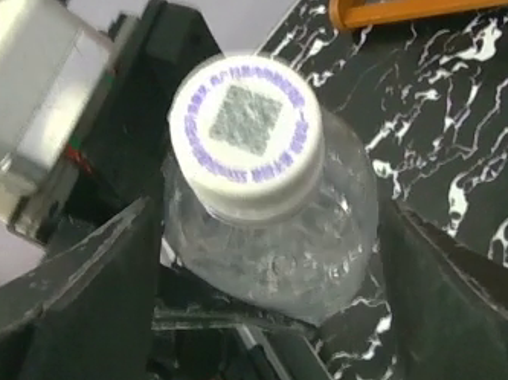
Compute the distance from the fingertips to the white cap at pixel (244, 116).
45mm
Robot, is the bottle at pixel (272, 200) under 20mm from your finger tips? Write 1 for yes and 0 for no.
0
